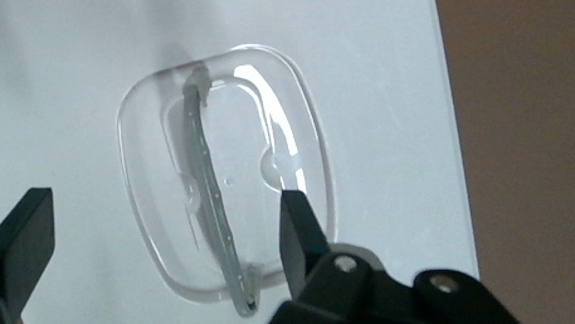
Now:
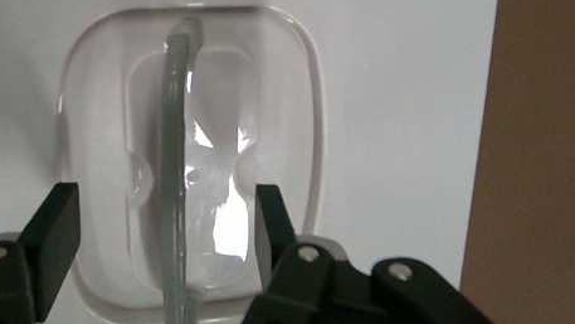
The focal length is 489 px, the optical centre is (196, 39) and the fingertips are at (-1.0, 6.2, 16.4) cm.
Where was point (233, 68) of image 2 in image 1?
[240, 95]
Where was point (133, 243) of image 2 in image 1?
[199, 240]
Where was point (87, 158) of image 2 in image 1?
[150, 183]
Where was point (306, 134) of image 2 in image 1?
[309, 131]
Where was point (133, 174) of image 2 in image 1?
[186, 189]
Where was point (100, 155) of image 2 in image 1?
[158, 180]
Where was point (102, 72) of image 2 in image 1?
[146, 120]
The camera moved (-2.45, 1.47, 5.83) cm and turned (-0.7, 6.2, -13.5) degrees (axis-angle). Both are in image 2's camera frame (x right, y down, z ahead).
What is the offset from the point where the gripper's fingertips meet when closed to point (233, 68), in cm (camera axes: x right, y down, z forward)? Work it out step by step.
Match in image 1: (240, 95)
Lens distortion: small
With the camera's turn undone = (240, 95) rotated by (0.7, -6.2, 13.5) degrees = (174, 91)
Shift in x = 174 − 233 = -59 px
Pixels from centre = 174 − 196 = -22 px
Depth = (focal length × move right − pixels from centre × move ahead) ÷ shift = (489 × (-2.45) − (-22) × 5.83) ÷ (-59) = (-1198.05 − (-128.26)) ÷ (-59) = -1069.79 ÷ (-59) = 18.1 cm
Right of the camera = (x − centre x) × depth ÷ focal length = (233 − 196) × 18.1 ÷ 489 = 1.4 cm
Down from the camera = (y − centre y) × depth ÷ focal length = (68 − 39) × 18.1 ÷ 489 = 1.1 cm
Offset = (right, down, depth) − fingertips = (1.4, 1.1, 18.1) − (-1.0, 6.2, 16.4) = (2.4, -5.1, 1.7) cm
Between the fingers? no
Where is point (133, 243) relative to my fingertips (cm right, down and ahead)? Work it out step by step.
Match in image 1: (199, 240)
Lens distortion: small
With the camera's turn undone = (199, 240) rotated by (0.7, -6.2, 13.5) degrees = (100, 224)
Shift in x = 100 − 133 = -33 px
Pixels from centre = 100 − 196 = -96 px
Depth = (focal length × move right − pixels from centre × move ahead) ÷ shift = (489 × (-2.45) − (-96) × 5.83) ÷ (-33) = (-1198.05 − (-559.68)) ÷ (-33) = -638.37 ÷ (-33) = 19.3 cm
Right of the camera = (x − centre x) × depth ÷ focal length = (133 − 196) × 19.3 ÷ 489 = -2.5 cm
Down from the camera = (y − centre y) × depth ÷ focal length = (243 − 39) × 19.3 ÷ 489 = 8.1 cm
Offset = (right, down, depth) − fingertips = (-2.5, 8.1, 19.3) − (-1.0, 6.2, 16.4) = (-1.5, 1.9, 2.9) cm
Between the fingers? no
